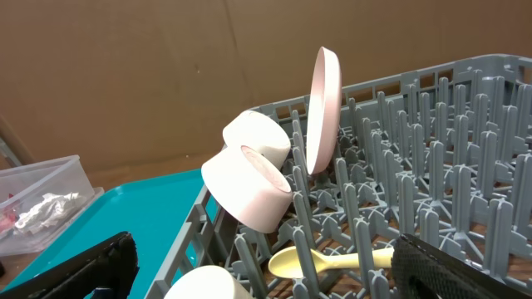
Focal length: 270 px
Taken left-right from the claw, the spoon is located 0.019 meters to the right.
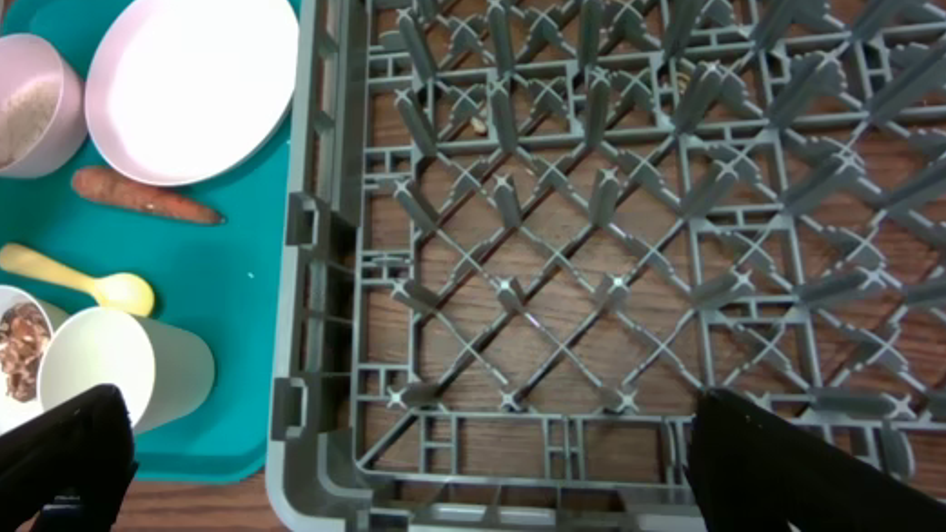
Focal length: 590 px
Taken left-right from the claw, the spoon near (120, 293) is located 0.209 meters to the left.
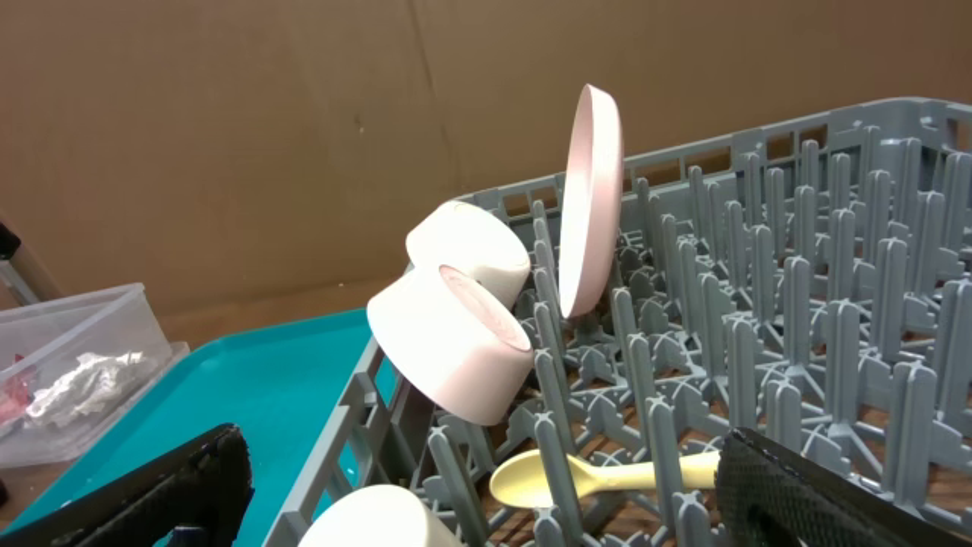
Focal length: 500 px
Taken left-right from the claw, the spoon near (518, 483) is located 0.019 meters to the right.
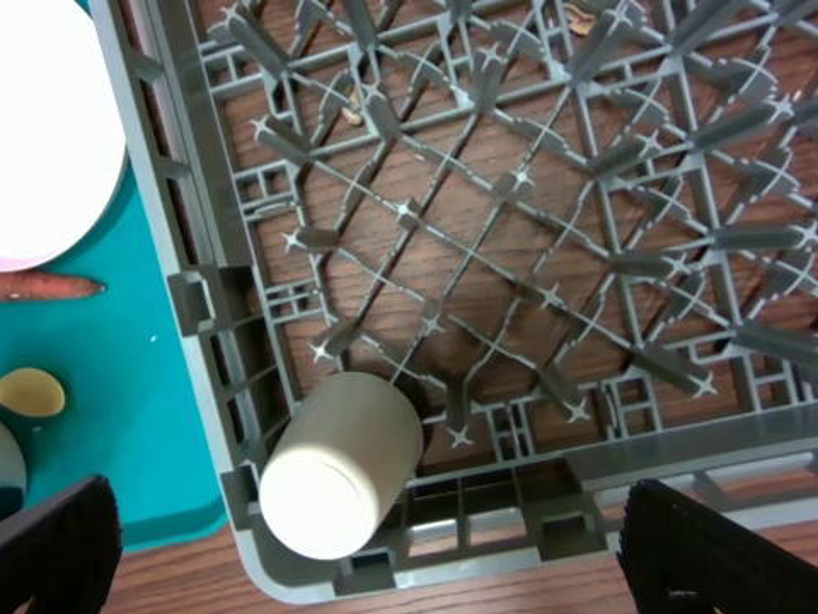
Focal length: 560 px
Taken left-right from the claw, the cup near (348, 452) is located 0.009 meters to the left.
